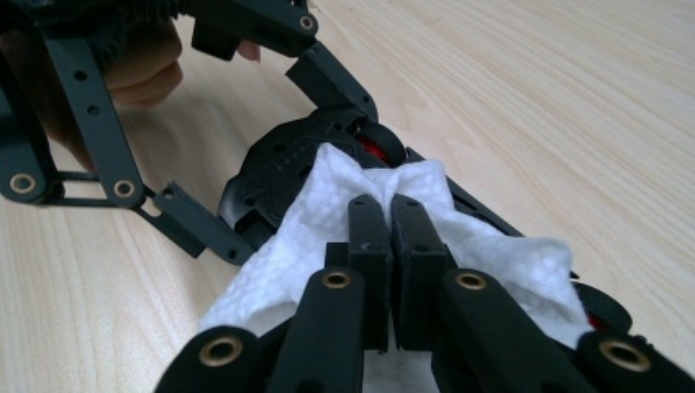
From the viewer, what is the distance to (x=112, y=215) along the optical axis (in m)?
0.172

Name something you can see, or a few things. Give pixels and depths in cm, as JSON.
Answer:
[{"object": "crumpled white wipe", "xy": [345, 203], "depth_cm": 8.8}]

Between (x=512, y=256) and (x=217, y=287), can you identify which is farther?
(x=217, y=287)

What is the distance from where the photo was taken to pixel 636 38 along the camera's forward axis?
256 millimetres

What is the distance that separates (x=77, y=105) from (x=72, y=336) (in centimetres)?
9.7

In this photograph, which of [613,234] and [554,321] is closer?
[554,321]

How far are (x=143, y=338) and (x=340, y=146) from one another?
0.108 m

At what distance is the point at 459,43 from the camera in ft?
0.831

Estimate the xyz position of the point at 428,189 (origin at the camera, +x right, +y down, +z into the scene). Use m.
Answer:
(0.021, -0.002, 0.091)

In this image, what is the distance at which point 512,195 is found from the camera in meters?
0.179

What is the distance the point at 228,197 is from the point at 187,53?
0.172 meters

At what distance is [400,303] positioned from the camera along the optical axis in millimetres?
71

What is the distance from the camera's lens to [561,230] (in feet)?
0.549

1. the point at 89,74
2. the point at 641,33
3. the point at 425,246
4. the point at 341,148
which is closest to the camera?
the point at 425,246

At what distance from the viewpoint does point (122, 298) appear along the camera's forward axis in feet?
0.489

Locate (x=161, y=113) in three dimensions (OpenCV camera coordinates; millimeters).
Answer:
(-111, -49, 212)

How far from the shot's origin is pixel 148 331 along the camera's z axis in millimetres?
141

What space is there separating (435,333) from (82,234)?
17.1cm
